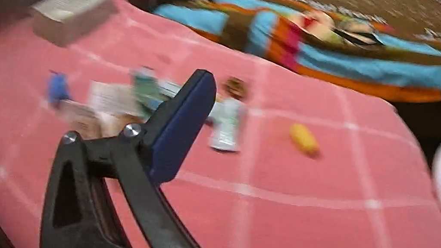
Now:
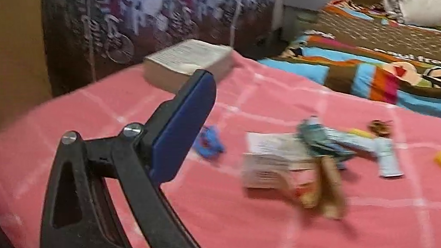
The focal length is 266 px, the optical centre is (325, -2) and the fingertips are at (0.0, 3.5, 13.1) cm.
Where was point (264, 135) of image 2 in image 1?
[109, 86]
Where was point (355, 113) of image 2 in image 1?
[217, 67]
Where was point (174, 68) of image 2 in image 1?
[51, 16]
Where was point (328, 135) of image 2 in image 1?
[169, 91]
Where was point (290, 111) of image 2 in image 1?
[147, 60]
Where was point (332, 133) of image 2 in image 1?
[172, 88]
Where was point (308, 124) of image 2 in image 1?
[139, 76]
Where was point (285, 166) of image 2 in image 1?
[96, 119]
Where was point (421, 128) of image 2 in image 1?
[288, 92]
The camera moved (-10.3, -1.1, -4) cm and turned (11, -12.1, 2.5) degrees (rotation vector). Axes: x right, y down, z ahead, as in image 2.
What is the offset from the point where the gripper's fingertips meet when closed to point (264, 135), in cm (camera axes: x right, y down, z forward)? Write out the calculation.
Same point in image 1: (109, 86)
Lens distortion: too large to triangulate
Depth by eye ~ 24.2 cm
Right of the camera ~ -6.3 cm
Down from the camera ~ 14.1 cm
From the fingertips = (right, down, depth) - fingertips = (-6.3, 14.1, 24.2) - (0.0, 3.5, 13.1) = (-6.3, 10.6, 11.1) cm
Between the fingers? no
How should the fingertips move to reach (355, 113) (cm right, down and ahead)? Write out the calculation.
Same point in image 1: (217, 67)
Lens distortion: too large to triangulate
Depth by eye ~ 32.6 cm
Right of the camera ~ 4.0 cm
Down from the camera ~ 15.2 cm
From the fingertips = (right, down, depth) - fingertips = (4.0, 15.2, 32.6) - (0.0, 3.5, 13.1) = (4.0, 11.7, 19.5) cm
Between the fingers? no
